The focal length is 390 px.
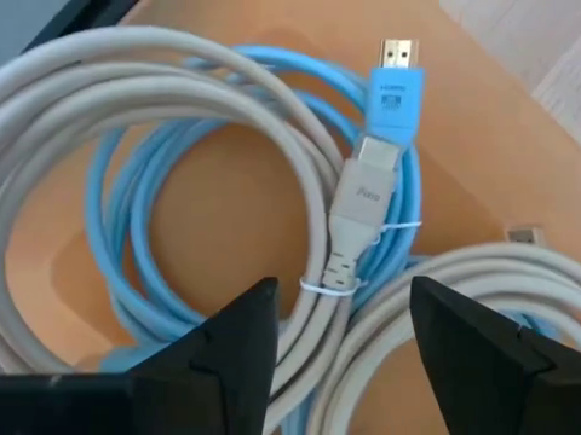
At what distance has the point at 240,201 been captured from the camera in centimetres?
17.8

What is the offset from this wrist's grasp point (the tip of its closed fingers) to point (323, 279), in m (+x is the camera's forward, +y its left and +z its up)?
(0.026, 0.003, -0.001)

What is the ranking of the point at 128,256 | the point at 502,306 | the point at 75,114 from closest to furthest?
the point at 75,114 < the point at 502,306 < the point at 128,256

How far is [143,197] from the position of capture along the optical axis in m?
0.165

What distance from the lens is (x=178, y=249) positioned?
176mm

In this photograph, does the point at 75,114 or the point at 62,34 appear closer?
the point at 75,114

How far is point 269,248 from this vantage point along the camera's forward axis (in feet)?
0.590

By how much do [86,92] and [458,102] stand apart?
0.520ft

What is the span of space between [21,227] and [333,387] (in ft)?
0.498

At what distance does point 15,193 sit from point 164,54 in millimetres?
63

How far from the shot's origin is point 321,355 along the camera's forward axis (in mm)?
133

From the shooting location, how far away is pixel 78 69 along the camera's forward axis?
113 mm

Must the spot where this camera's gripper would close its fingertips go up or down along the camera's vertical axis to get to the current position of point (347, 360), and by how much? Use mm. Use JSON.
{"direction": "down", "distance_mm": 30}

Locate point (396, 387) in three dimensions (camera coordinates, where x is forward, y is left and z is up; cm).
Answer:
(17.9, -4.9, -7.9)

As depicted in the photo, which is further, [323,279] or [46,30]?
[46,30]

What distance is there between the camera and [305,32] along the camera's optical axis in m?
0.182

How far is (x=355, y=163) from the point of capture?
0.430 feet

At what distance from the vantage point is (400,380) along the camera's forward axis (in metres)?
0.179

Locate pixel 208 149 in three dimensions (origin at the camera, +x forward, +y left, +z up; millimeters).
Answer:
(177, 36, 30)

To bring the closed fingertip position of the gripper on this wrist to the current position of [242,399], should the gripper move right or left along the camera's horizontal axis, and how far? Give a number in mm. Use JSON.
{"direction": "left", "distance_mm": 23}

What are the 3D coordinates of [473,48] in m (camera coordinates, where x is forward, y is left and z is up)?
(0.186, -0.089, 0.082)

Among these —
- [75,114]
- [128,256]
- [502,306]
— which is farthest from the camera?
[128,256]

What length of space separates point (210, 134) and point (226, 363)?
0.131 meters

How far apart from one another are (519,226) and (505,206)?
0.041 ft

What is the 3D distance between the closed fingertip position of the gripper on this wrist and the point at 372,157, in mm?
47

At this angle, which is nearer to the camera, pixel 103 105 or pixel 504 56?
pixel 103 105

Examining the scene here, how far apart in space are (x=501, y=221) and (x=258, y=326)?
0.511 ft
